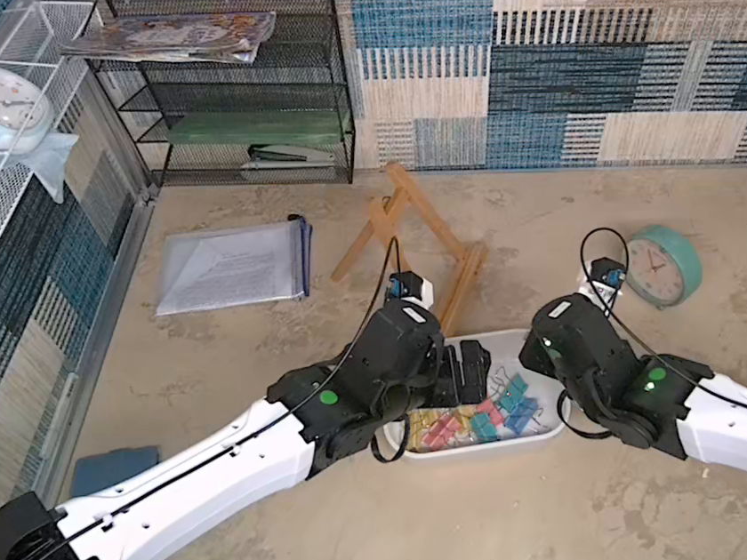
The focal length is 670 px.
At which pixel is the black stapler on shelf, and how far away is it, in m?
(263, 153), 1.129 m
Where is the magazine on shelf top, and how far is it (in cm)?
(235, 37), 88.4 cm
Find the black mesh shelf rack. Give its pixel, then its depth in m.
(192, 120), 1.116 m
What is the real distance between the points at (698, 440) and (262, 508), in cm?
55.6
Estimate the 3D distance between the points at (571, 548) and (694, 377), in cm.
35.8
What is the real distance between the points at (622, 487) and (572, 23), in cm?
67.8
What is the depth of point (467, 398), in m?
0.719
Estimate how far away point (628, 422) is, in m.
0.592
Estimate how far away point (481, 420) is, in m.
0.902
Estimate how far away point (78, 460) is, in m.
0.896
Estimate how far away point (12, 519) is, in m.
0.426
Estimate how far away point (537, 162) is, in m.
1.256
